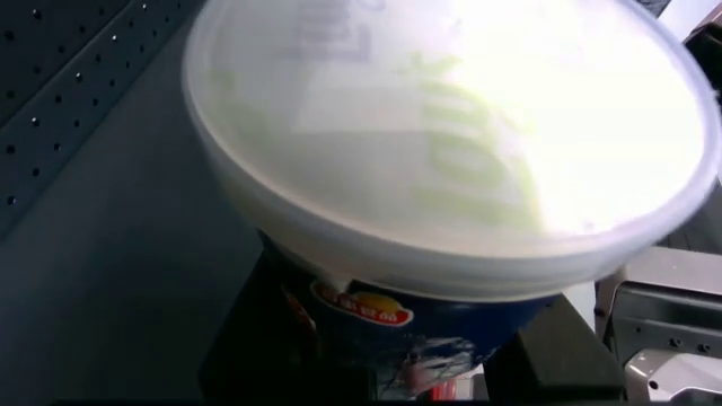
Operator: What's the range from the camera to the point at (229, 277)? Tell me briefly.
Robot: Around 9.5 inches.
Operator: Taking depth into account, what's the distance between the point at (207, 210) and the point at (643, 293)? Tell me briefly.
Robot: Roughly 17.6 inches.
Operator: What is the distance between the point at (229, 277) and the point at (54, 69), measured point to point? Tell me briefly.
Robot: 7.9 inches
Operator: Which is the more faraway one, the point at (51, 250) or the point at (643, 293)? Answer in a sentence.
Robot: That's the point at (643, 293).
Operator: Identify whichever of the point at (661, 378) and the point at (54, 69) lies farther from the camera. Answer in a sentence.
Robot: The more distant is the point at (661, 378).
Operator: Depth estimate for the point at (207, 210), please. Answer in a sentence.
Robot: It's 10.5 inches away.
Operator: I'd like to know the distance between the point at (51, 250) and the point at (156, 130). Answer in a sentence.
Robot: I get 4.7 inches.
